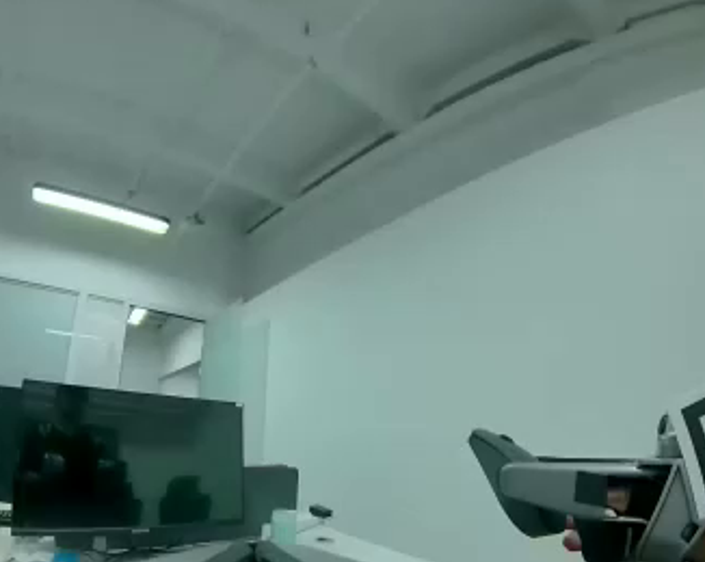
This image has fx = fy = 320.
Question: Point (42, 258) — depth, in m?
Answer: The depth is 2.531 m.

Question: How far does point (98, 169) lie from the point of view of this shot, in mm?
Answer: Maybe 3030 mm.

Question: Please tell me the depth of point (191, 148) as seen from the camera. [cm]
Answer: Looks like 308.0 cm.

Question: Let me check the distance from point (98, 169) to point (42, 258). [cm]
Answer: Around 117.9 cm.

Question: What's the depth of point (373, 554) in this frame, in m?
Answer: 0.860 m.

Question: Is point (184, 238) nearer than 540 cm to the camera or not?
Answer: yes

